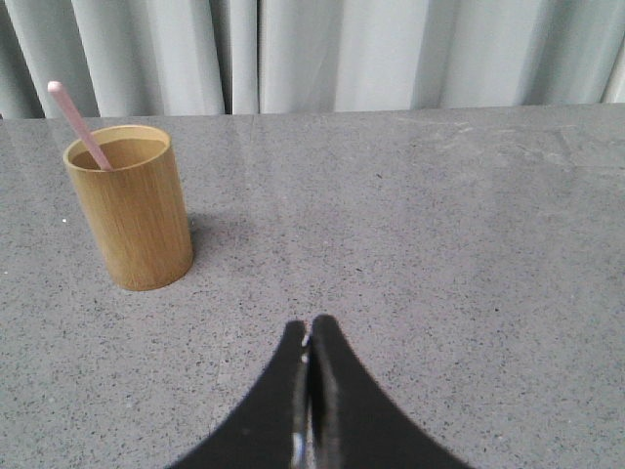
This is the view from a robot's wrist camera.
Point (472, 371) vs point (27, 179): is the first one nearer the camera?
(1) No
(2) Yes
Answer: 2
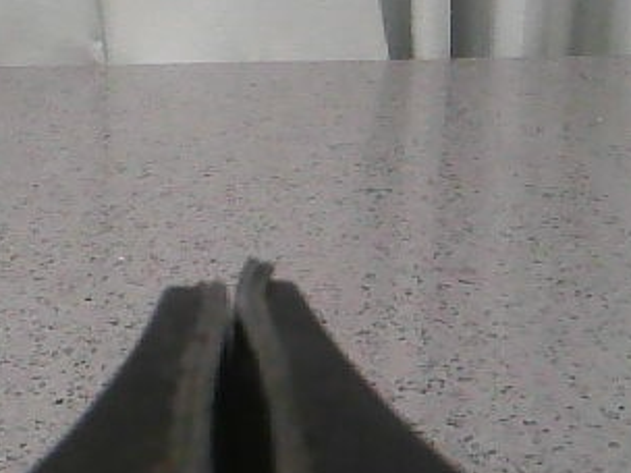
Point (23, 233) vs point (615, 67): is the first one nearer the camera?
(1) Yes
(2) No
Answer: 1
